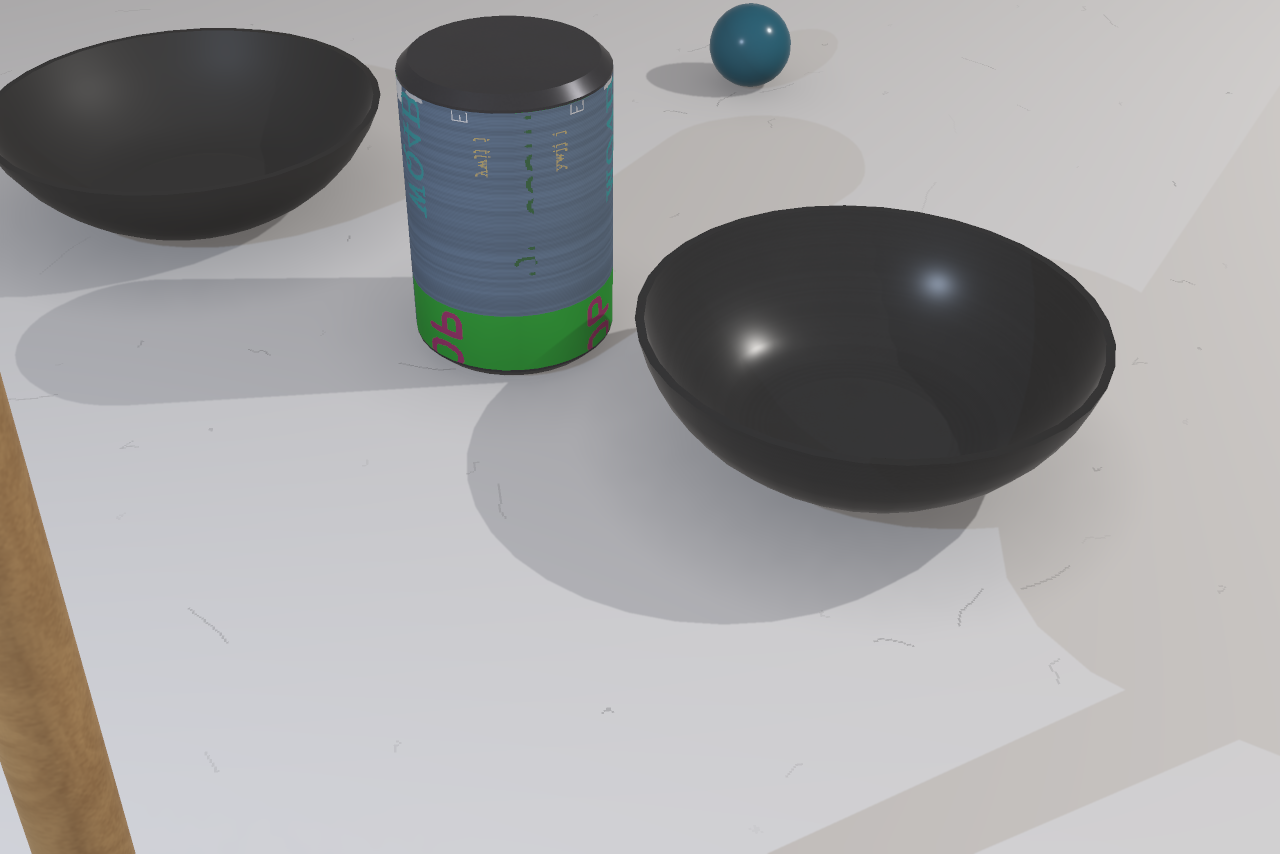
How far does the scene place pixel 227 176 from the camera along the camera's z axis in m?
0.68

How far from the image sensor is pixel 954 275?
22.17 inches

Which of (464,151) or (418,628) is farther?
(464,151)

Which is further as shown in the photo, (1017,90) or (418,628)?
(1017,90)

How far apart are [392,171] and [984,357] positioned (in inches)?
11.27

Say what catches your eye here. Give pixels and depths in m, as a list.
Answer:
- bowl (186,129): 0.703 m
- ball (750,45): 0.742 m

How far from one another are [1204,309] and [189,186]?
0.42 metres

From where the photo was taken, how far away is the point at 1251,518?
1.657ft

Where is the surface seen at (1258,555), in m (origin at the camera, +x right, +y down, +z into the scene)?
(0.195, 0.041, 0.490)

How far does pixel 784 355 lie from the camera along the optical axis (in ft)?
1.85

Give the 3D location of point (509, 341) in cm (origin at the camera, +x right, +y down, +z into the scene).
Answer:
(-4.6, -3.0, 55.1)

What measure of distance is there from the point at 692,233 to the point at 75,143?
27.2cm

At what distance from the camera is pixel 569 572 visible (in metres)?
0.48

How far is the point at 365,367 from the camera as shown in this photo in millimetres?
568

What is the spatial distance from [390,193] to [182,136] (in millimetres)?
106

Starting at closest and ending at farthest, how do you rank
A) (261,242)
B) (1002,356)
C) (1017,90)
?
(1002,356) → (261,242) → (1017,90)

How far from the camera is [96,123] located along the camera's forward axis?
27.02 inches

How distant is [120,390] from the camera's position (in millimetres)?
554
